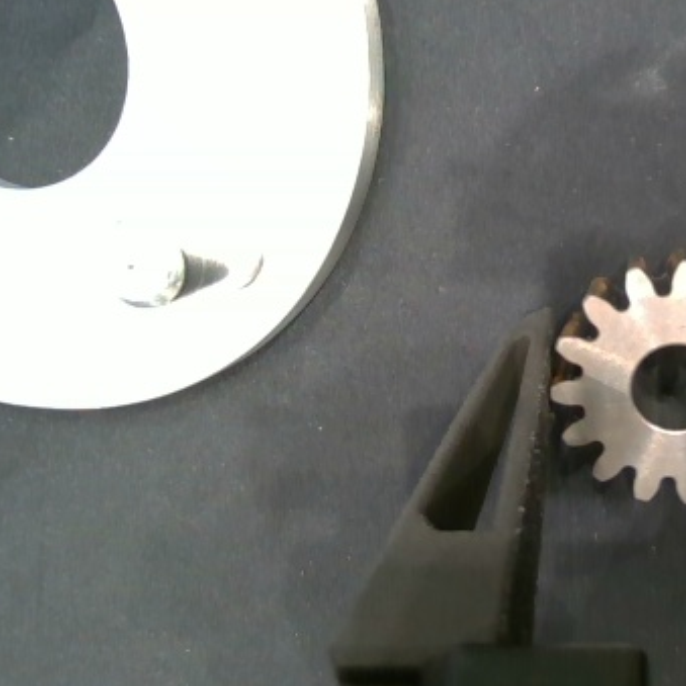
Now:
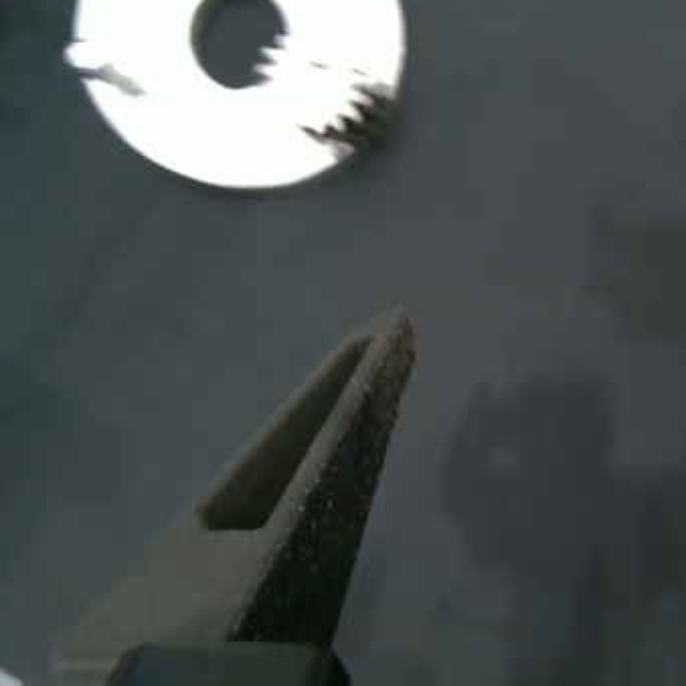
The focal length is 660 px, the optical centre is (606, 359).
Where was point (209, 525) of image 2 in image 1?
on the gripper
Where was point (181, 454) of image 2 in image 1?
out of view
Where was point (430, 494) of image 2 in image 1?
out of view
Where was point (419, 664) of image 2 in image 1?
out of view
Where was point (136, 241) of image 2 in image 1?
out of view
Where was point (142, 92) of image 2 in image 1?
out of view
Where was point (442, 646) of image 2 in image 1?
out of view
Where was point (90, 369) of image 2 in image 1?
out of view
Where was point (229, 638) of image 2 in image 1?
on the gripper
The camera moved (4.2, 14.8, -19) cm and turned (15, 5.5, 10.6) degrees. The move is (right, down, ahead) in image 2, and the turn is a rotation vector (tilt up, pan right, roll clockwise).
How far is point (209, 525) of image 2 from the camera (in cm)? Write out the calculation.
Same point in image 1: it moves with the camera, so can't triangulate
Depth ≈ 7.8 cm
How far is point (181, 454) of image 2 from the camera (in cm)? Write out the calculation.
Same point in image 1: out of view, so can't triangulate
Depth ≈ 30.8 cm
